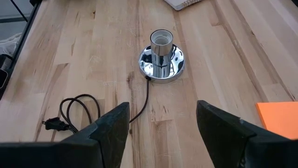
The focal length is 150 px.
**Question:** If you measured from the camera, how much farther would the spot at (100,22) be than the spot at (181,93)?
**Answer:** ~12.7 cm

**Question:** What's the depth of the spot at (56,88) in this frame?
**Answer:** ~32.5 cm

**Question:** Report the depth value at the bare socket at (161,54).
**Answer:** ~28.7 cm

